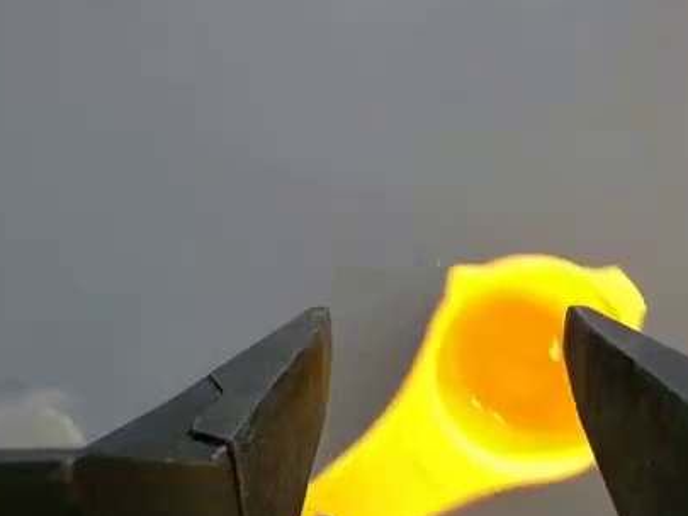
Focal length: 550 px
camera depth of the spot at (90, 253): 9.8 inches
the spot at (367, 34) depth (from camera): 9.2 inches
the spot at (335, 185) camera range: 9.2 inches
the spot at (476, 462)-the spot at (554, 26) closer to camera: the spot at (476, 462)
